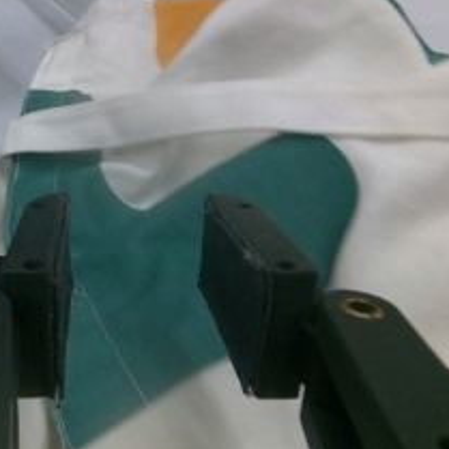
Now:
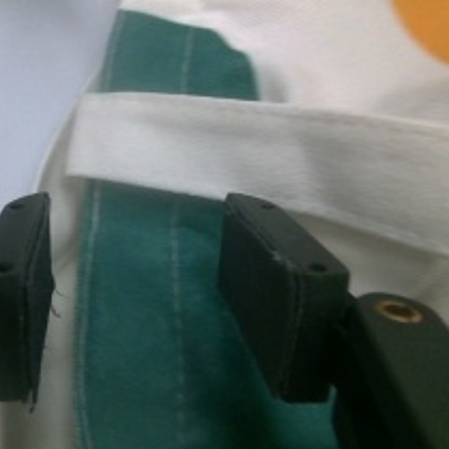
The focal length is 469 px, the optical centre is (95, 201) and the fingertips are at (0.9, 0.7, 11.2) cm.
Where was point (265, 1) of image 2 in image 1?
[103, 75]
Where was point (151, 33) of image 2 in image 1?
[45, 98]
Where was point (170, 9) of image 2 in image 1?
[56, 86]
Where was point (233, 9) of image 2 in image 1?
[87, 81]
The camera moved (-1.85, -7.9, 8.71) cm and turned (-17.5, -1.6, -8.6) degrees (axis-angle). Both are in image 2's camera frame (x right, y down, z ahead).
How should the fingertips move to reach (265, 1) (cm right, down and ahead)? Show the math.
Match in image 1: (103, 75)
Lens distortion: small
Corrected for the turn = (103, 75) rotated by (17.5, 1.6, 8.6) degrees = (152, -94)
Shift in x = 152 − 265 = -113 px
Pixels from centre = 152 − 95 = 57 px
Depth = (focal length × move right − pixels from centre × move ahead) / shift = (469 × (-1.85) − 57 × 8.71) / (-113) = (-867.65 − 496.47) / (-113) = -1364.12 / (-113) = 12.1 cm
Right of the camera = (x − centre x) × depth / focal length = (265 − 95) × 12.1 / 469 = 4.4 cm
Down from the camera = (y − centre y) × depth / focal length = (1 − 201) × 12.1 / 469 = -5.2 cm
From the fingertips = (right, down, depth) − fingertips = (4.4, -5.2, 12.1) − (0.9, 0.7, 11.2) = (3.5, -5.9, 0.9) cm
Would the fingertips close on that exact spot? no
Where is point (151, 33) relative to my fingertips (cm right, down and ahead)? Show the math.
Match in image 1: (45, 98)
Lens distortion: small
Corrected for the turn = (45, 98) rotated by (17.5, 1.6, 8.6) degrees = (82, -74)
Shift in y = -74 − 33 = -107 px
Pixels from centre = -74 − 201 = -275 px
Depth = (focal length × move down − pixels from centre × move ahead) / shift = (469 × (-7.9) − (-275) × 8.71) / (-107) = (-3705.1 − (-2395.25)) / (-107) = -1309.85 / (-107) = 12.2 cm
Right of the camera = (x − centre x) × depth / focal length = (151 − 95) × 12.2 / 469 = 1.5 cm
Down from the camera = (y − centre y) × depth / focal length = (33 − 201) × 12.2 / 469 = -4.4 cm
From the fingertips = (right, down, depth) − fingertips = (1.5, -4.4, 12.2) − (0.9, 0.7, 11.2) = (0.6, -5.1, 1.0) cm
Would the fingertips close on that exact spot? no
